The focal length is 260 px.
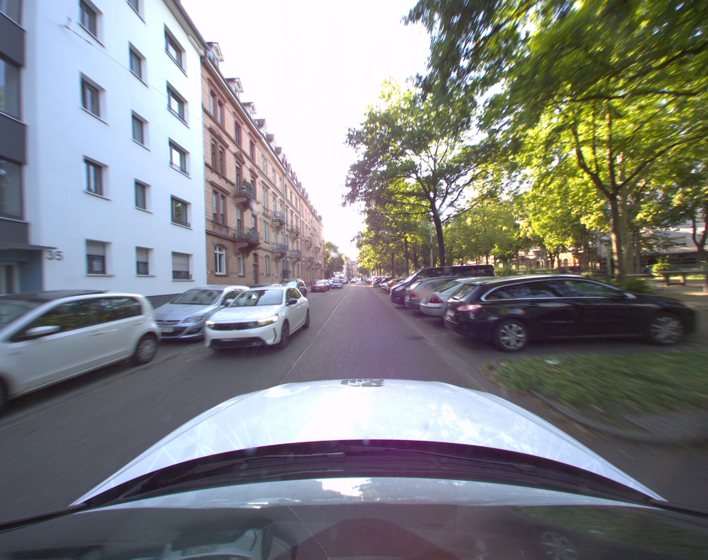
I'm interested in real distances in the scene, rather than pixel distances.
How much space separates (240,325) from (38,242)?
8069 millimetres

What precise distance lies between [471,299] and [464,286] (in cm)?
72

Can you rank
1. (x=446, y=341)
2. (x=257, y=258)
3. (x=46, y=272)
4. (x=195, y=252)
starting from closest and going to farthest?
(x=446, y=341) < (x=46, y=272) < (x=195, y=252) < (x=257, y=258)

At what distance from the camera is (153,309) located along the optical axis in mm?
5785

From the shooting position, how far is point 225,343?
18.3ft

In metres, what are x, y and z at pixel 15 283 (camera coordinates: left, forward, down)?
(10.85, 8.37, 0.17)

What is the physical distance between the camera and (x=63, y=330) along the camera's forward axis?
12.9 feet

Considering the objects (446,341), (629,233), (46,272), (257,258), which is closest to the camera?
(446,341)

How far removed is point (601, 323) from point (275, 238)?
31679mm

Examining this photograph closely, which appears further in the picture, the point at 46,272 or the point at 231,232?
the point at 231,232

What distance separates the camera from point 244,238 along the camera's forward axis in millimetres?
22961

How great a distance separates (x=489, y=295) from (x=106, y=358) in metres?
7.09

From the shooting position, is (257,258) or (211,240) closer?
(211,240)

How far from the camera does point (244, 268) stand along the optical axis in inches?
902

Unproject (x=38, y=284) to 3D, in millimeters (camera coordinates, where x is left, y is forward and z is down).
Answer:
(10007, 8279, 197)

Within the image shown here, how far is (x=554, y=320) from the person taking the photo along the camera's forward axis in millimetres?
5106

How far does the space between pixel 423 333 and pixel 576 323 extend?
340 centimetres

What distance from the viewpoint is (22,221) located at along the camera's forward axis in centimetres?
807

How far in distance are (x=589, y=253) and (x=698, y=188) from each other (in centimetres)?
1760

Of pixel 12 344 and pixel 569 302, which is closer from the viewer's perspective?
pixel 12 344

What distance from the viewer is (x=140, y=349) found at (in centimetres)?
527

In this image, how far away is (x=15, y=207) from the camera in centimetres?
830

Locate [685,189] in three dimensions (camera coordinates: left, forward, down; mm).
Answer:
(-33742, 27394, -9045)
